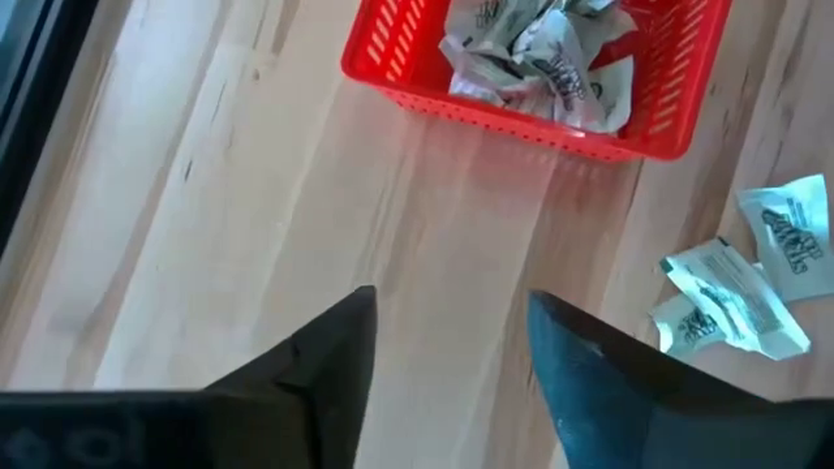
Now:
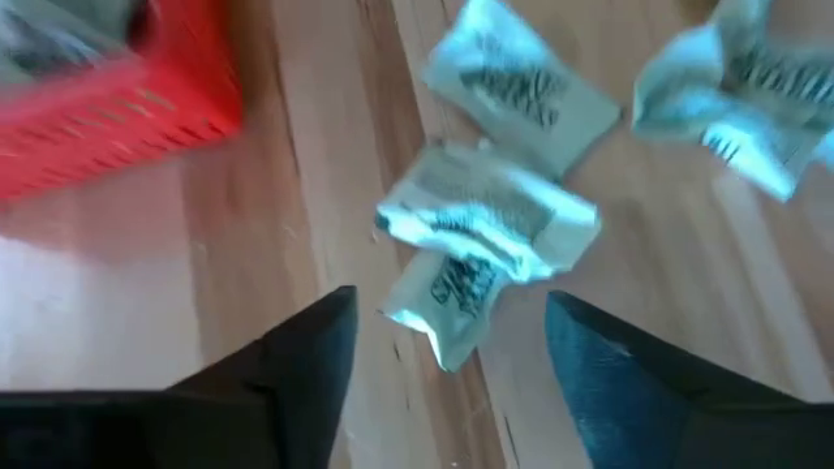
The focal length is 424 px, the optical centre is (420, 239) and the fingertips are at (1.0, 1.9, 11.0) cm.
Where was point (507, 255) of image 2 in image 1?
[736, 330]
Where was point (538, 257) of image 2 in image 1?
[759, 344]
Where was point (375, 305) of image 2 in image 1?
[646, 310]
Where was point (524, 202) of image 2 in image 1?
[767, 312]
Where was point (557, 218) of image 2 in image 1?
[781, 330]
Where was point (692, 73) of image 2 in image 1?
out of view
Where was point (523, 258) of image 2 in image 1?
[745, 337]
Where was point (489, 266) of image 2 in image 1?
[715, 326]
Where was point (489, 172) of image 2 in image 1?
[755, 284]
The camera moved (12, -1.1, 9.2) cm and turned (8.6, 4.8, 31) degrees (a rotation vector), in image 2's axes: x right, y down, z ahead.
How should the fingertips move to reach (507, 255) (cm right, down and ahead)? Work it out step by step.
Match in image 1: (736, 330)
Lens distortion: small
Corrected for the turn = (736, 330) rotated by (-8.6, -4.8, -31) degrees = (706, 226)
Parallax in x = 706 - 507 = 199 px
Pixels from centre = 706 - 420 = 286 px
Depth = (focal length × move right - pixels from centre × move ahead) / parallax = (424 × 12 - 286 × 9.2) / 199 = (5088 - 2631.2) / 199 = 2456.8 / 199 = 12.3 cm
Right of the camera = (x - centre x) × depth / focal length = (507 - 420) × 12.3 / 424 = 2.5 cm
Down from the camera = (y - centre y) × depth / focal length = (255 - 239) × 12.3 / 424 = 0.5 cm
Offset = (right, down, depth) - fingertips = (2.5, 0.5, 12.3) - (1.0, 1.9, 11.0) = (1.5, -1.4, 1.3) cm
Between the fingers? no
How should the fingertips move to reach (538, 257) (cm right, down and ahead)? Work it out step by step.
Match in image 1: (759, 344)
Lens distortion: small
Corrected for the turn = (759, 344) rotated by (-8.6, -4.8, -31) degrees = (731, 227)
Parallax in x = 731 - 538 = 193 px
Pixels from centre = 731 - 420 = 311 px
Depth = (focal length × move right - pixels from centre × move ahead) / parallax = (424 × 12 - 311 × 9.2) / 193 = (5088 - 2861.2) / 193 = 2226.8 / 193 = 11.5 cm
Right of the camera = (x - centre x) × depth / focal length = (538 - 420) × 11.5 / 424 = 3.2 cm
Down from the camera = (y - centre y) × depth / focal length = (257 - 239) × 11.5 / 424 = 0.5 cm
Offset = (right, down, depth) - fingertips = (3.2, 0.5, 11.5) - (1.0, 1.9, 11.0) = (2.2, -1.4, 0.5) cm
Between the fingers? maybe
